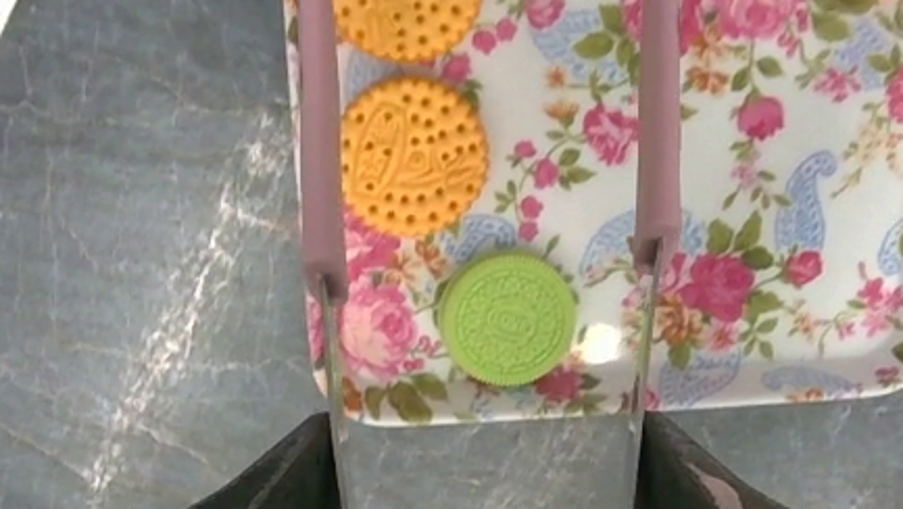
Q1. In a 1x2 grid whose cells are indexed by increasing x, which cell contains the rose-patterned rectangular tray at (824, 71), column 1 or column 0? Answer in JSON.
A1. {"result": "column 1"}

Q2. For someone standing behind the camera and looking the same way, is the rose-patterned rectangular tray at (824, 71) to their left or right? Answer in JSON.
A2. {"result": "right"}

